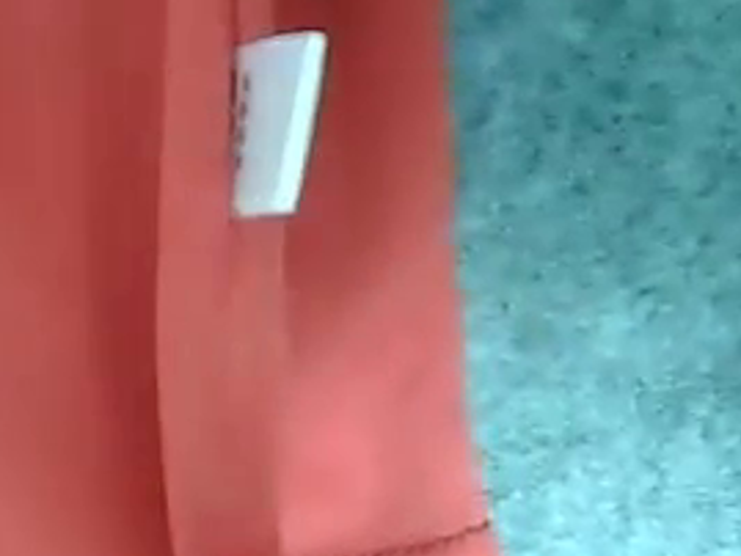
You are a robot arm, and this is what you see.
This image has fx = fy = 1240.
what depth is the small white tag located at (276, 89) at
Close to 12 cm.

